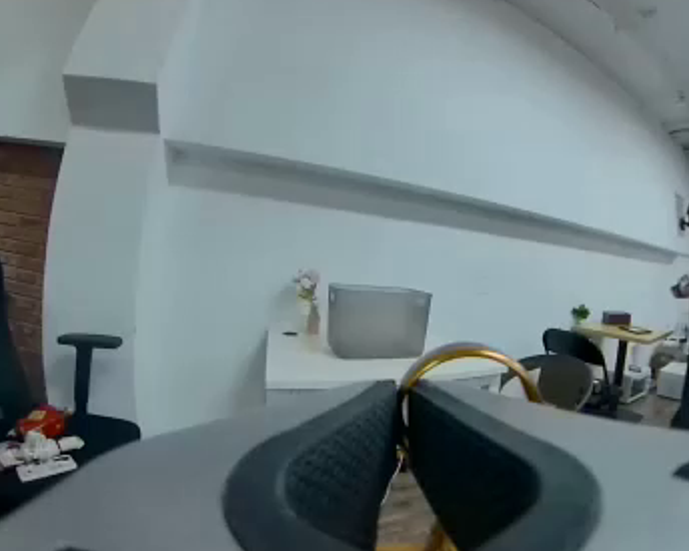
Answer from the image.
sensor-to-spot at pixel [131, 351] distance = 1.05 metres.
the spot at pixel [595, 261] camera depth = 1.99 metres.
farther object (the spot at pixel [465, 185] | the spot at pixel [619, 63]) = The spot at pixel [619, 63].
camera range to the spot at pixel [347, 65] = 1.24 metres.
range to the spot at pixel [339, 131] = 1.25 metres.
